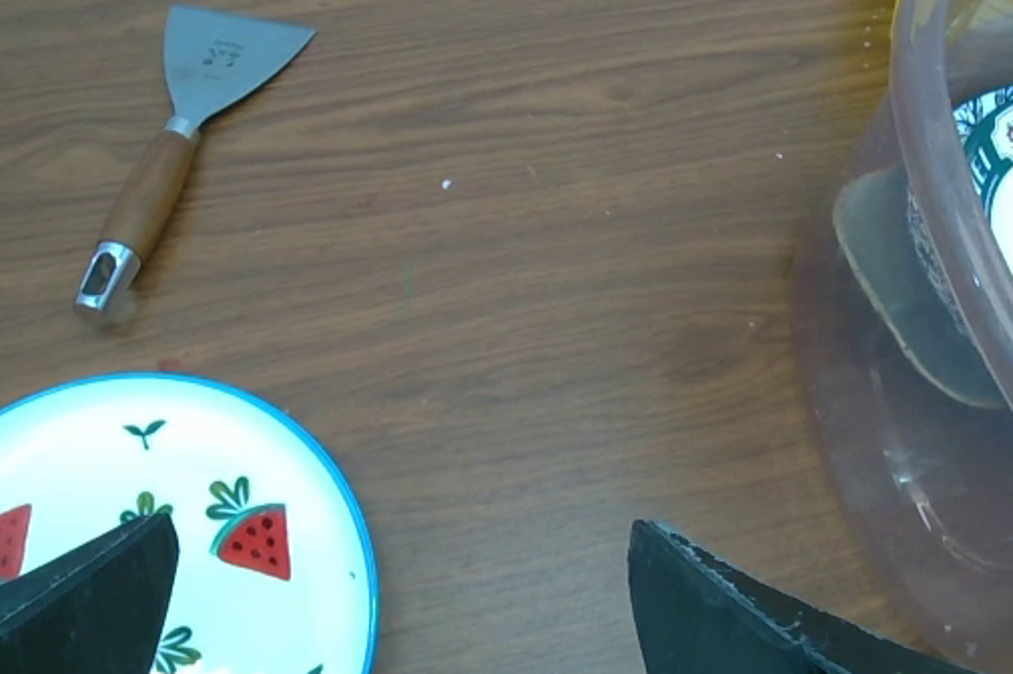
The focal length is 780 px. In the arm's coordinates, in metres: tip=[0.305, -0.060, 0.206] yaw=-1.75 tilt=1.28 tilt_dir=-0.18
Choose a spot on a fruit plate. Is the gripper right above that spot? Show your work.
Fruit plate: at (261, 664)
Spot straight below the gripper: (410, 667)
Gap right in the image ~ -0.058 m
Gap up in the image ~ -0.001 m
Image right, in the arm's axes = (cos(yaw), sin(yaw)) = (cos(-1.75), sin(-1.75)) = (-0.178, -0.984)
Image up, in the arm's axes = (-sin(yaw), cos(yaw)) = (0.984, -0.178)
Move = gap right * image right + gap up * image up = -0.058 * (-0.178, -0.984) + (-0.001) * (0.984, -0.178) = (0.009, 0.057) m
New position = tip + move = (0.305, -0.060) + (0.009, 0.057) = (0.314, -0.003) m
Length of the move = sqrt(0.009**2 + 0.057**2) = 0.058 m
Lined up (within 0.02 m)? 0.058 >= 0.02, so no
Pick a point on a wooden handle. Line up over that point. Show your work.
Wooden handle: at (145, 201)
Spot straight below the gripper: (410, 667)
Gap right in the image ~ -0.131 m
Gap up in the image ~ 0.215 m
Image right, in the arm's axes = (cos(yaw), sin(yaw)) = (cos(-1.75), sin(-1.75)) = (-0.178, -0.984)
Image up, in the arm's axes = (-sin(yaw), cos(yaw)) = (0.984, -0.178)
Move = gap right * image right + gap up * image up = -0.131 * (-0.178, -0.984) + 0.215 * (0.984, -0.178) = (0.235, 0.091) m
New position = tip + move = (0.305, -0.060) + (0.235, 0.091) = (0.540, 0.031) m
Length of the move = sqrt(0.235**2 + 0.091**2) = 0.252 m
Lined up before the move (within 0.02 m)? 0.252 >= 0.02, so no
